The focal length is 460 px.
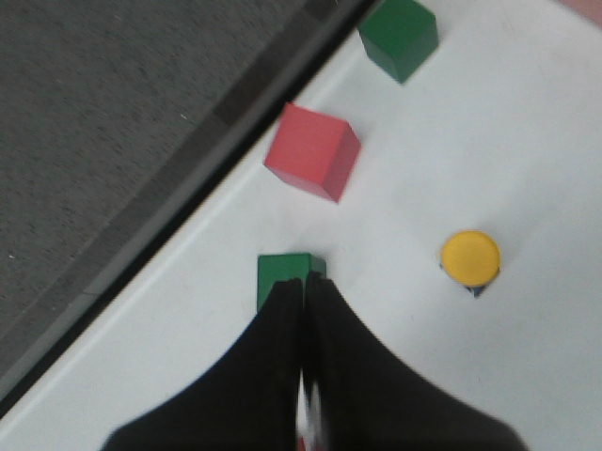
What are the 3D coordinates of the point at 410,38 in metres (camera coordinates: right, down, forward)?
(0.093, -0.142, 0.395)

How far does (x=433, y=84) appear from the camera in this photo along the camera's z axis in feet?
1.420

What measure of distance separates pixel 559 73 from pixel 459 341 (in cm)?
24.2

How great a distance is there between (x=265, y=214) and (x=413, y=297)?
0.161 m

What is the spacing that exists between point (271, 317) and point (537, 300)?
0.330 m

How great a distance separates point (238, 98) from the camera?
412mm

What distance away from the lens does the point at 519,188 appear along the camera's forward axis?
387mm

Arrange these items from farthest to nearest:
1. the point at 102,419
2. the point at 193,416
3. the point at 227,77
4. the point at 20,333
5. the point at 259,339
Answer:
1. the point at 102,419
2. the point at 20,333
3. the point at 227,77
4. the point at 259,339
5. the point at 193,416

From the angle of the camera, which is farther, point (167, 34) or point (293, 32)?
point (167, 34)

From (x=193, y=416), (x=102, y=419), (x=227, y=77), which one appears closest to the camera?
(x=193, y=416)

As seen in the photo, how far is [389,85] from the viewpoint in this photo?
1.466 ft

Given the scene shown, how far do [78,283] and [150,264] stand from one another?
0.253 ft

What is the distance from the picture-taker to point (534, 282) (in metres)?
0.367

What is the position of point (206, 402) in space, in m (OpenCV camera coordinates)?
(-0.013, 0.028, 0.065)

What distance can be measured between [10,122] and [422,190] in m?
0.418

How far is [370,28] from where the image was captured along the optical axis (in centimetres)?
41.0

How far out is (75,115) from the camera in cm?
44.8

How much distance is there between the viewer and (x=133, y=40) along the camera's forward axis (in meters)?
0.444

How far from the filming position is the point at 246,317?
1.446 ft

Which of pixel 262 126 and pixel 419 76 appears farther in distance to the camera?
pixel 262 126

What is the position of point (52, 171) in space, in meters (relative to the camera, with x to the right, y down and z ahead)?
(-0.236, -0.031, 0.439)

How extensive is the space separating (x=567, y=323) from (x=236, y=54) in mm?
342

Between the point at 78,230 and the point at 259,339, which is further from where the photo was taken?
the point at 78,230
